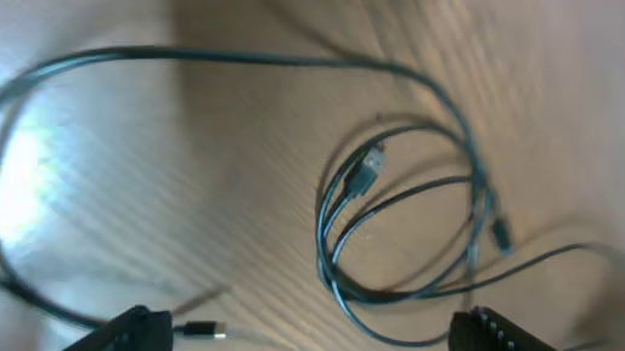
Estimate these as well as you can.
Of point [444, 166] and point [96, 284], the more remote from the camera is point [444, 166].
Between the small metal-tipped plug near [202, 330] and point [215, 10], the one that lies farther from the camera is the small metal-tipped plug near [202, 330].
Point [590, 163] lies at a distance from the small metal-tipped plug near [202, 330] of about 362 millimetres.
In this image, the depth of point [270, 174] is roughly 233 millimetres.
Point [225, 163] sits 220 millimetres from the camera.
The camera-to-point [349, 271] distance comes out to 282 millimetres.
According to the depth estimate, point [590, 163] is 360 millimetres from the camera.
